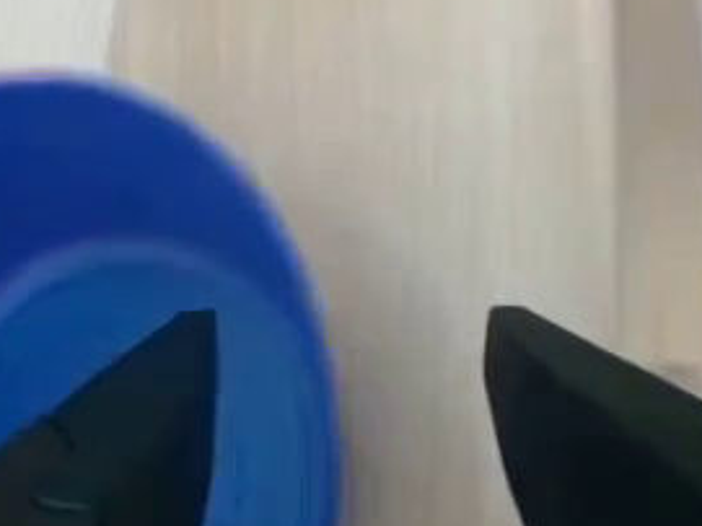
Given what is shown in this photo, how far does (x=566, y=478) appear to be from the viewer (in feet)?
0.286

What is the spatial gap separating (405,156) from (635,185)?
0.161 m

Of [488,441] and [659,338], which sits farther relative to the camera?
[659,338]

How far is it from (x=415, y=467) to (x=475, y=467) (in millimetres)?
10

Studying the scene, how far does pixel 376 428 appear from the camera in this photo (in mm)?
147

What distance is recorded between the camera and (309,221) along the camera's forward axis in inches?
6.33

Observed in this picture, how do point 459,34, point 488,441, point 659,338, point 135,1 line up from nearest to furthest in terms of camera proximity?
point 488,441
point 459,34
point 135,1
point 659,338

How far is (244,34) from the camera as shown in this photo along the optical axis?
17.6 centimetres

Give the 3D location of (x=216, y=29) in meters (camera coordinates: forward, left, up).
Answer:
(0.179, 0.030, 0.051)

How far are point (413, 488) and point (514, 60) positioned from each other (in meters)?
0.078

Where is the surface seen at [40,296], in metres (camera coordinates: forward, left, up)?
(0.147, 0.056, -0.006)

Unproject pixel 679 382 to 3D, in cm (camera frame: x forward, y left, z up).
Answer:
(27.4, -10.2, -3.7)

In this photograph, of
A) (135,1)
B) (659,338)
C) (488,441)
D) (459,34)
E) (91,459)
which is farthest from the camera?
(659,338)

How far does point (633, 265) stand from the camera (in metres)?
0.287

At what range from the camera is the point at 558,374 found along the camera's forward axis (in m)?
0.088

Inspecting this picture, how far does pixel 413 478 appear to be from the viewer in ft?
0.474

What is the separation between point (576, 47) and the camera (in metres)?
0.153

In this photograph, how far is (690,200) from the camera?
28.7 centimetres

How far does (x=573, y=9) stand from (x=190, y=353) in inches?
4.08

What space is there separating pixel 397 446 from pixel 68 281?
0.212ft

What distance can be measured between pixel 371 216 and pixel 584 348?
6.8cm

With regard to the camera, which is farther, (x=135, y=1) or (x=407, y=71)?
(x=135, y=1)
